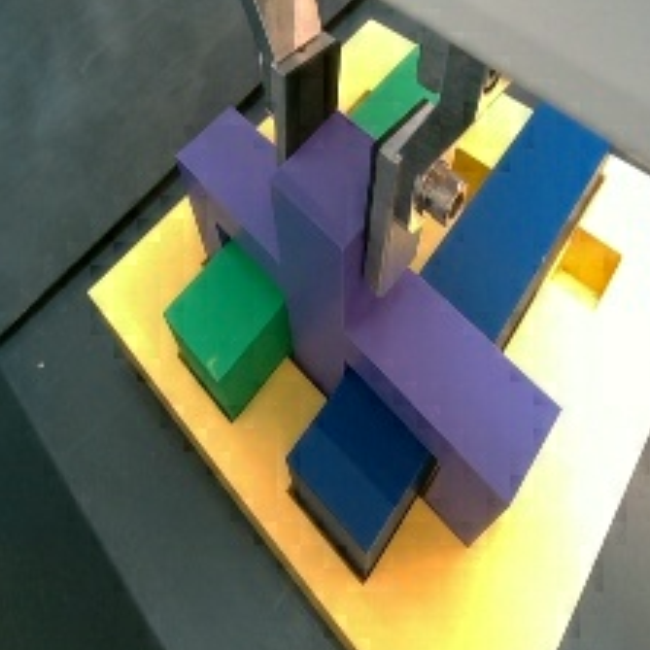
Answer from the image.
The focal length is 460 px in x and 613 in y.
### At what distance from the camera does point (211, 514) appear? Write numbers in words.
two hundred thirty-four millimetres

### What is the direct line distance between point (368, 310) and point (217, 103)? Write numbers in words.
two hundred forty-nine millimetres

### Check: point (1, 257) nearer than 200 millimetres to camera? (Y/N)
N

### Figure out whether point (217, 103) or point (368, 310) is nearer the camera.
point (368, 310)

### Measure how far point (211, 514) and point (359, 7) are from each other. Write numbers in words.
three hundred sixty-two millimetres

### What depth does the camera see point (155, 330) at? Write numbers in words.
two hundred nineteen millimetres

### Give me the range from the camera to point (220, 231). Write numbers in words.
one hundred ninety-nine millimetres

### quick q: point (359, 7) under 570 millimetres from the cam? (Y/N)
Y

